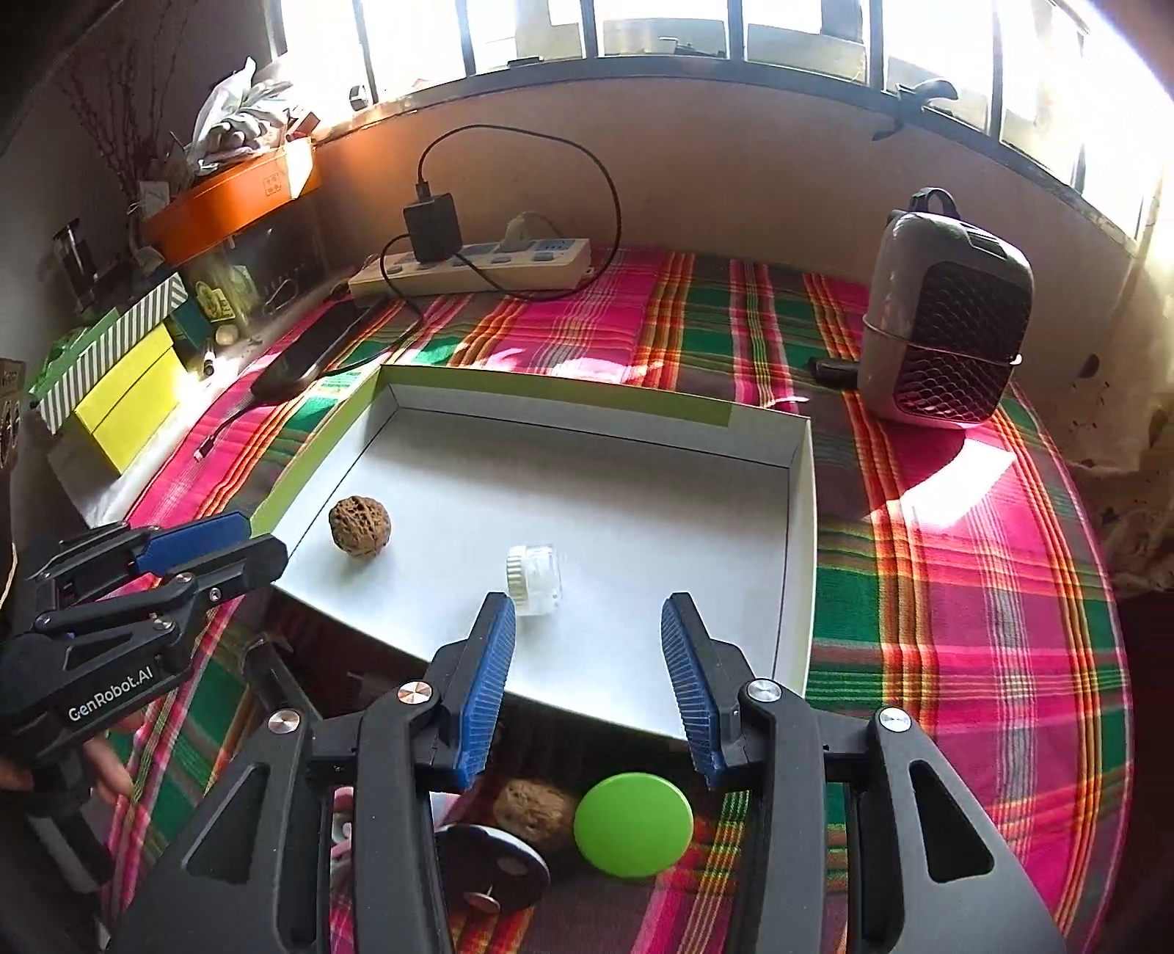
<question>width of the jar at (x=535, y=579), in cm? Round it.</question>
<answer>2 cm</answer>
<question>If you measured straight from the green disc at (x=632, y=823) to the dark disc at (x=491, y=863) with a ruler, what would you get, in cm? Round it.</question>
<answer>4 cm</answer>
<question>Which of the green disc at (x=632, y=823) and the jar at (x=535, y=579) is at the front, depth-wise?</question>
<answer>The green disc</answer>
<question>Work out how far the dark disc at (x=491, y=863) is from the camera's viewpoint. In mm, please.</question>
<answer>99 mm</answer>
